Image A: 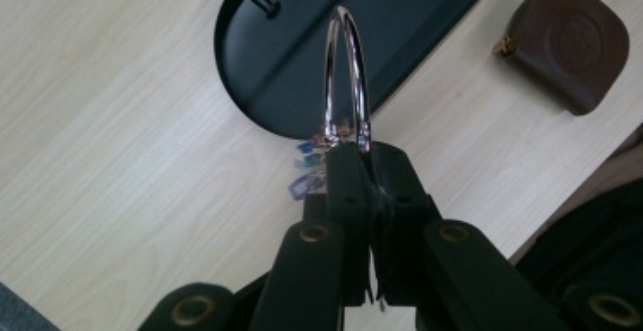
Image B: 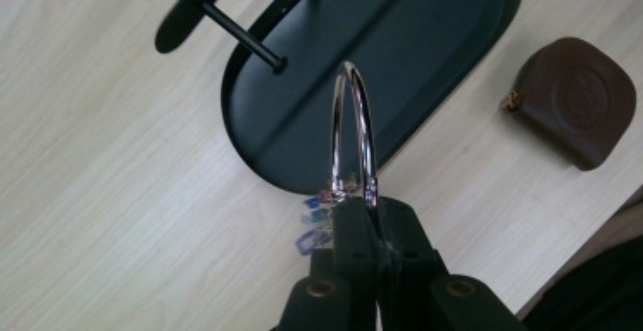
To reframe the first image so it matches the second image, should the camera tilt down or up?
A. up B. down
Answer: A
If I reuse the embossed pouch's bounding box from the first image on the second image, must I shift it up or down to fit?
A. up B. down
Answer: B
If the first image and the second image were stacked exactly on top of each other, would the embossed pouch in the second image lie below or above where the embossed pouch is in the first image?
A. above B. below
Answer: B
